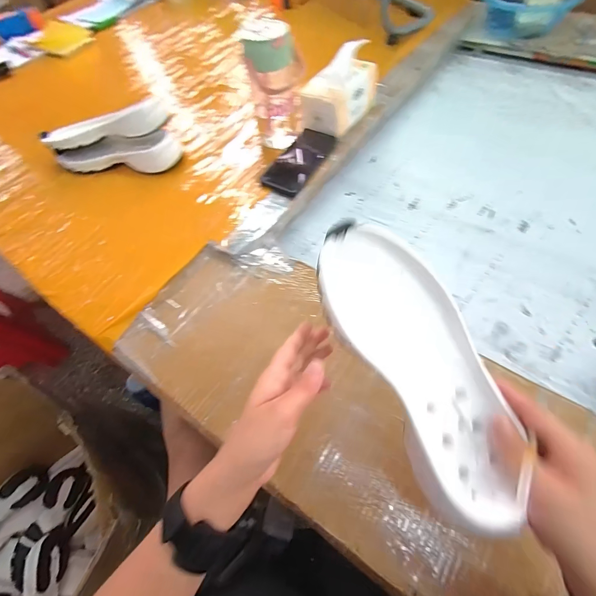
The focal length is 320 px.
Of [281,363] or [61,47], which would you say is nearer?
[281,363]

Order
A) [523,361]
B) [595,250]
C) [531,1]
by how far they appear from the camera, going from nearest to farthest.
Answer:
1. [523,361]
2. [595,250]
3. [531,1]

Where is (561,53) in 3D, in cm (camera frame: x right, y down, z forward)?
(63.1, -58.8, 76.8)

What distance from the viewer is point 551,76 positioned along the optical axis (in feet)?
2.468

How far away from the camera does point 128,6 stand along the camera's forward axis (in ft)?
3.745

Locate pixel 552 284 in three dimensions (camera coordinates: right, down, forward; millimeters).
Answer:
(380, -21, 477)

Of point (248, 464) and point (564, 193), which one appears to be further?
point (564, 193)

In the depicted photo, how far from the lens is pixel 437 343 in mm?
269

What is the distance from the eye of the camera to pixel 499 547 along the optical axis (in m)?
0.300

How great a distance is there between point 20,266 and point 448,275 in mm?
711

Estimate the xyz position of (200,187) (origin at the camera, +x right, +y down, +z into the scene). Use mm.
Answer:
(-185, -210, 607)

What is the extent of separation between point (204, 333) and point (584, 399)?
493 millimetres

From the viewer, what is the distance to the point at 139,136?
0.635m

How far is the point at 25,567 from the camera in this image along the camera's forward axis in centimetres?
70.0

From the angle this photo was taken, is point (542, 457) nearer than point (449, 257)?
Yes

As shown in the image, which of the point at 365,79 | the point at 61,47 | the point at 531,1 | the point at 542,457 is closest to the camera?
the point at 542,457

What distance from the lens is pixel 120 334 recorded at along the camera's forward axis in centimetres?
45.4

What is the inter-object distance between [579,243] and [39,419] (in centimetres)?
127.3

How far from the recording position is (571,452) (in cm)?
22.1

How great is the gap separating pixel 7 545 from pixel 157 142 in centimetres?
107.0

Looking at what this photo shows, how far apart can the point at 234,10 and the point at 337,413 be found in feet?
4.510

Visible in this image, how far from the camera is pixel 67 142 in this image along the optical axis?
25.09 inches

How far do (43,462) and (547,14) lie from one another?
1.814m
